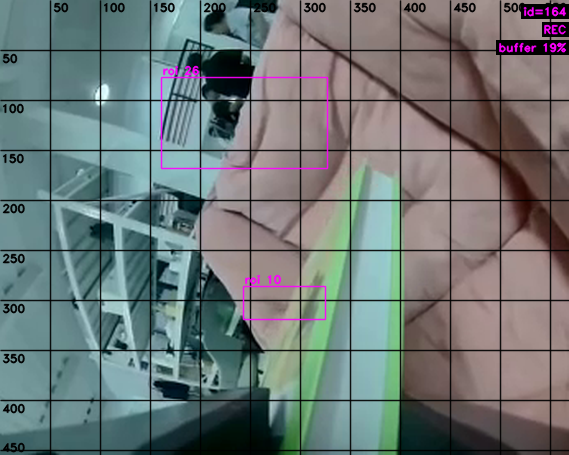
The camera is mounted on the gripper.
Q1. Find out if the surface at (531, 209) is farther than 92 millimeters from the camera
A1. yes

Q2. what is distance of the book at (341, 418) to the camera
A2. 63 millimeters

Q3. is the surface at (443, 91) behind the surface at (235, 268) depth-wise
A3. no

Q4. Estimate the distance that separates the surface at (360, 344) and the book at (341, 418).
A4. 28 millimeters

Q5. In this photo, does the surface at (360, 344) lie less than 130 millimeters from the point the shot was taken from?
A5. yes

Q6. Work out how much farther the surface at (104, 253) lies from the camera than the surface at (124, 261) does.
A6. 451 millimeters

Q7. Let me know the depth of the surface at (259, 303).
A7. 467 millimeters

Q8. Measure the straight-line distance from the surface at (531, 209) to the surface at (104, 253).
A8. 2484 millimeters

